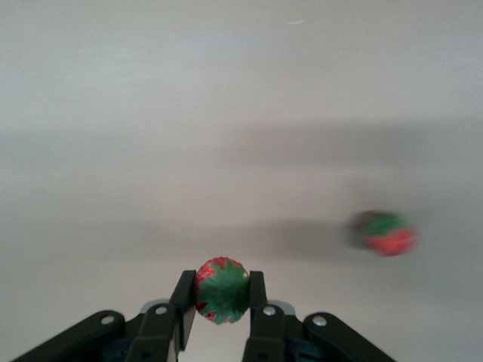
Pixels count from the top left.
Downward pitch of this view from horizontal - 74 deg
